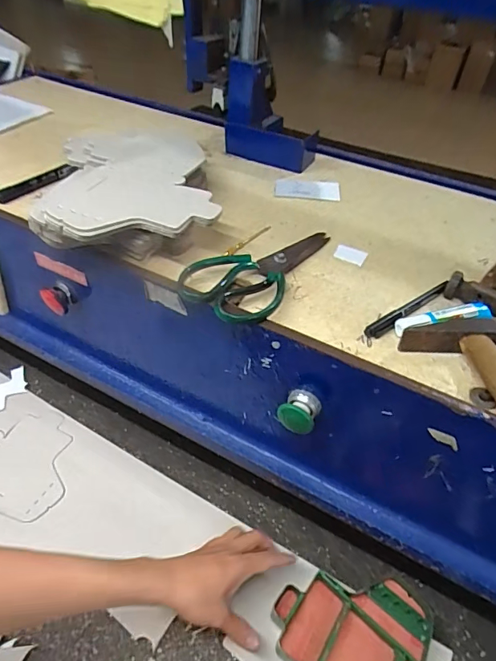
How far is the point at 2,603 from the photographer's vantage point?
1.242ft

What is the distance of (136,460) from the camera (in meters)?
0.670

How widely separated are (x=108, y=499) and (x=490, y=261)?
1.928 feet

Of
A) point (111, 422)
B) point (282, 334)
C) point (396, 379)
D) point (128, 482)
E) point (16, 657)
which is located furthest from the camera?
point (111, 422)

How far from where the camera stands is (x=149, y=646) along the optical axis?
512mm

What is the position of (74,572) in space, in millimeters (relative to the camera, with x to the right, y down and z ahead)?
(-158, 220, 413)

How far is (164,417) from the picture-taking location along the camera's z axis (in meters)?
0.585

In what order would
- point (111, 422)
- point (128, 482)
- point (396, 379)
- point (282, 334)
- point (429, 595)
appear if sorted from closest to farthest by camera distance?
point (396, 379) → point (282, 334) → point (429, 595) → point (128, 482) → point (111, 422)

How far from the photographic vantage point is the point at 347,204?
633 mm

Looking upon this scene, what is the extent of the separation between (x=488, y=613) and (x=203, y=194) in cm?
61.2

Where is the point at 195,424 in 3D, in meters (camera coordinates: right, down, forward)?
(-0.066, 0.119, 0.571)

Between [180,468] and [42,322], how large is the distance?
11.40 inches

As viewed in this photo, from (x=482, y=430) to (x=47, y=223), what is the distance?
17.19 inches

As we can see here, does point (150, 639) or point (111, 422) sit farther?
point (111, 422)

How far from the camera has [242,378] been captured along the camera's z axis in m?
0.495

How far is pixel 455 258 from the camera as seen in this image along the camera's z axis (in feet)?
1.812

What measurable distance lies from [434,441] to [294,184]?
418mm

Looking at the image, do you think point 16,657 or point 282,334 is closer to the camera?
point 282,334

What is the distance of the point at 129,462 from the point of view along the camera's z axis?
2.191 ft

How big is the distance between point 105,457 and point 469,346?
51.4 cm

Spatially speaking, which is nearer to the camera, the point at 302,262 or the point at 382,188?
the point at 302,262

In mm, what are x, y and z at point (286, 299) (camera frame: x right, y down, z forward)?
(40, -33, 479)

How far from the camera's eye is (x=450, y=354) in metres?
0.430
